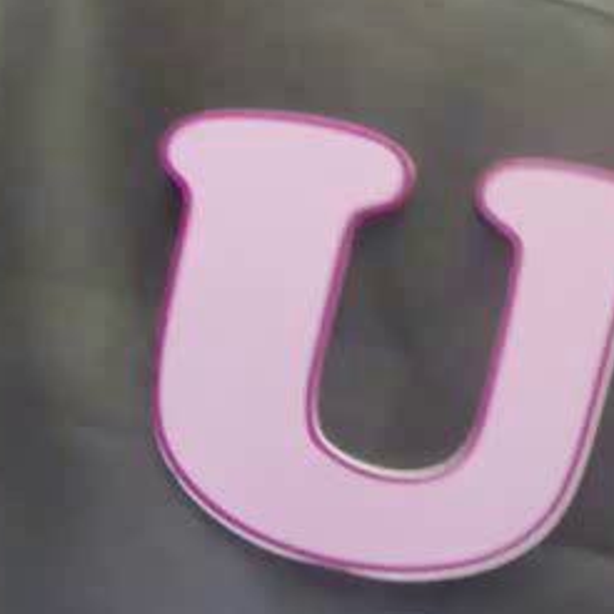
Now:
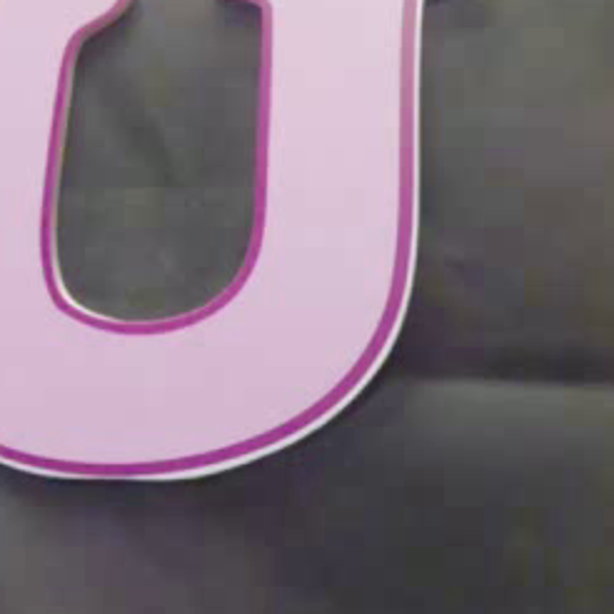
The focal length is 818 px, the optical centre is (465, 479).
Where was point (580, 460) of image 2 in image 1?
out of view
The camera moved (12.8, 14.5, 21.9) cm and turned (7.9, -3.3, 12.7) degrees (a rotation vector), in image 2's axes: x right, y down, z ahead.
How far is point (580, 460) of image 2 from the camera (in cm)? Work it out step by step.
Match in image 1: out of view, so can't triangulate
Depth ≈ 27.0 cm
